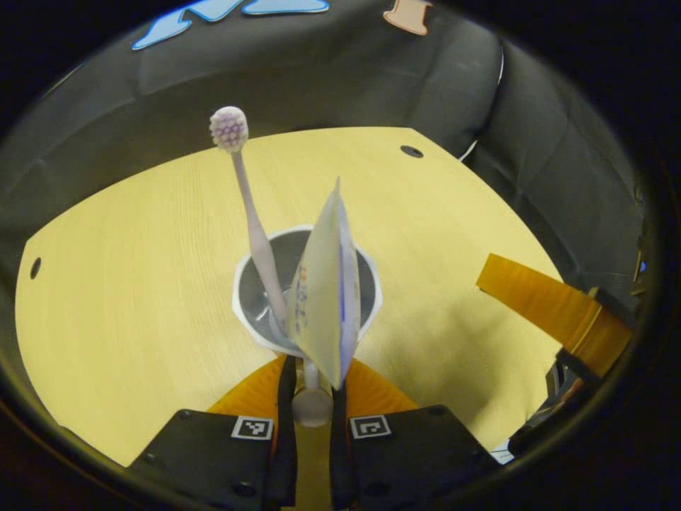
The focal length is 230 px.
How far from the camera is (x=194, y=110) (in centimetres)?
25.8

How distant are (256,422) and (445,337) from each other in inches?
9.06

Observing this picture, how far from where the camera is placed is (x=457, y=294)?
26.2 cm

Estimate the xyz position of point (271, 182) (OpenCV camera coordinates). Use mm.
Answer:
(-98, -122, 302)

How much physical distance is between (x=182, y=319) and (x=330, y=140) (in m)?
0.440

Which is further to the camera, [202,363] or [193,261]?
[193,261]

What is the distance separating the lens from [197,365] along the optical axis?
0.153 metres

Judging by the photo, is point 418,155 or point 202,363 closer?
point 202,363

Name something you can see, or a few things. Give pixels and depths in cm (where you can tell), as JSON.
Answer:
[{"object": "desktop", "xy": [120, 284], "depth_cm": 16.6}, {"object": "toothbrush", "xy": [249, 213]}, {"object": "toothpaste", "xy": [325, 298]}]

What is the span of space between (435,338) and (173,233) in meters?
0.345

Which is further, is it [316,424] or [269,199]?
[269,199]

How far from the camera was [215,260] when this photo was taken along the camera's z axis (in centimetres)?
21.7

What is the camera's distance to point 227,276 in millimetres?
211

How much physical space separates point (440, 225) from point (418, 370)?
0.780 feet

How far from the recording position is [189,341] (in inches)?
6.47

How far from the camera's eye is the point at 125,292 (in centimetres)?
16.4

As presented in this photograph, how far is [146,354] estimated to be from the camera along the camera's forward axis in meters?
0.139

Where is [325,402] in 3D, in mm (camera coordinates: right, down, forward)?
(-4, 81, 87)
